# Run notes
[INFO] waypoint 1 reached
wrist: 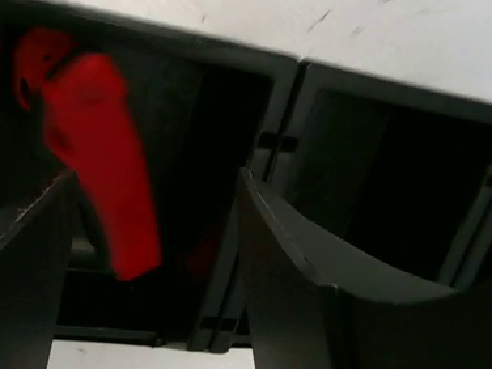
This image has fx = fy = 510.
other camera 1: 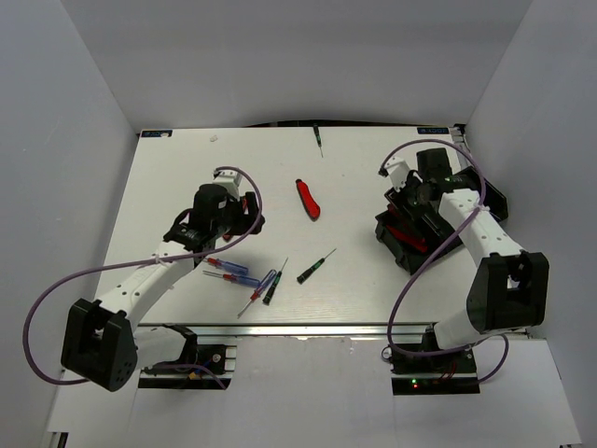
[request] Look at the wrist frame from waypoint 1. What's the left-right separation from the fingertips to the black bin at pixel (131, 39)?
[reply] 1.0 cm left, more or less.
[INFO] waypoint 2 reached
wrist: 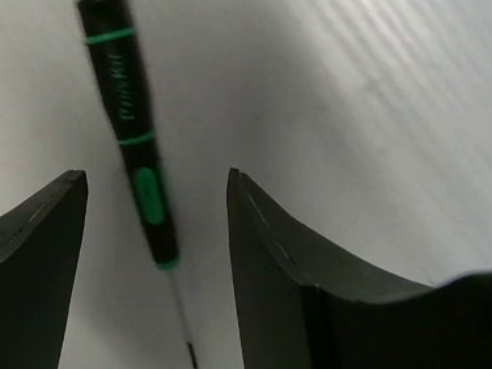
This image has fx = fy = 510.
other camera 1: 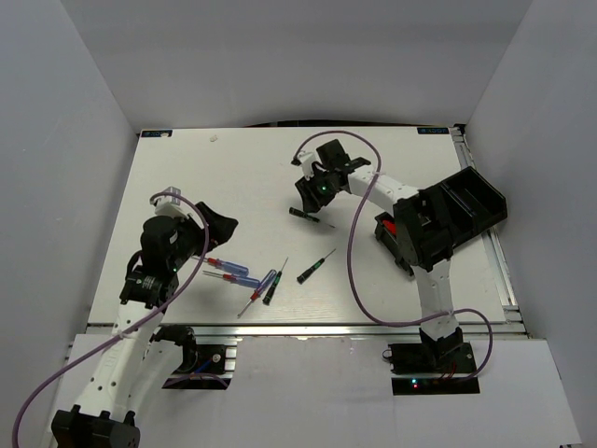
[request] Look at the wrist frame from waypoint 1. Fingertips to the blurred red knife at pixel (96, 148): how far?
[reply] My estimate: 5.8 cm.
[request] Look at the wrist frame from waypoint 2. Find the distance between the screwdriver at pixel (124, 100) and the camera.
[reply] It's roughly 17.2 cm from the lens.
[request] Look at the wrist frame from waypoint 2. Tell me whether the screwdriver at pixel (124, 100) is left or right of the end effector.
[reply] Pretty sure it's left.
